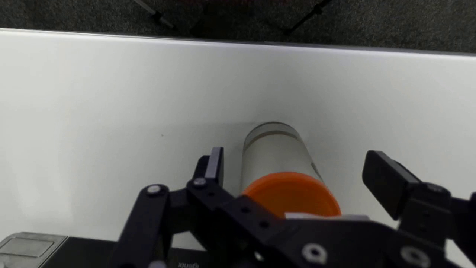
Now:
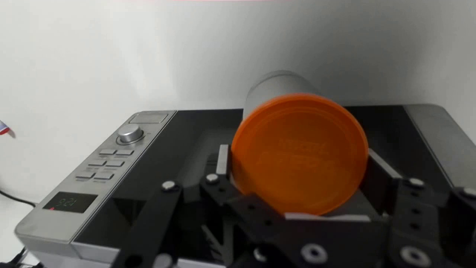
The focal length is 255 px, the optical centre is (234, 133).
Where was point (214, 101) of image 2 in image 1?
[114, 230]
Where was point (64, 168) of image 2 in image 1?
out of view
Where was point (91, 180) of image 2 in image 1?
out of view
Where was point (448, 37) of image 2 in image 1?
hidden
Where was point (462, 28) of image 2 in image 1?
[340, 203]
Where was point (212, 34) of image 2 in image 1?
[121, 169]
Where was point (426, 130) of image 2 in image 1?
out of view
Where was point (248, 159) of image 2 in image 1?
out of view
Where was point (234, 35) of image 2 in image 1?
[144, 174]
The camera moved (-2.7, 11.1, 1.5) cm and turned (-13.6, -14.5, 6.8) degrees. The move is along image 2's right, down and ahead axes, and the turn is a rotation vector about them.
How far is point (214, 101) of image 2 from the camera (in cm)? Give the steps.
Match in image 1: (114, 230)
Lens distortion: small
Without the rotation = (114, 230) rotated by (13.6, 14.5, -6.8) degrees = (198, 169)
Parallax in y = 169 - 101 = 68 px
Pixels from centre = 169 - 133 = 36 px
Depth = (focal length × move down - pixels from centre × move ahead) / parallax = (255 × 11.1 - 36 × 1.5) / 68 = (2830.5 - 54) / 68 = 2776.5 / 68 = 40.8 cm
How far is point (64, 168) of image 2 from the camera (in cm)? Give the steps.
Match in image 1: out of view, so can't triangulate
Depth ≈ 62.2 cm
